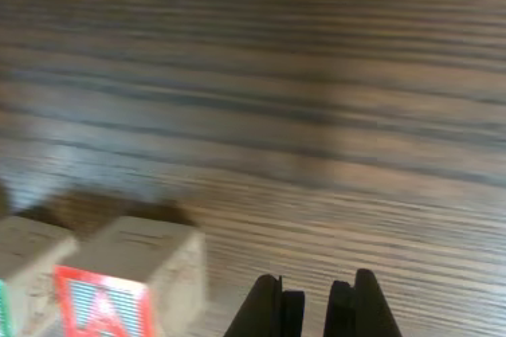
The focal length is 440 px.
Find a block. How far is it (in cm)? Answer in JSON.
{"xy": [132, 281], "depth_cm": 11.3}
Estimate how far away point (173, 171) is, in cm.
13.6
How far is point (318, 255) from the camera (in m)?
0.130
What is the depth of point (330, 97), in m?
0.115
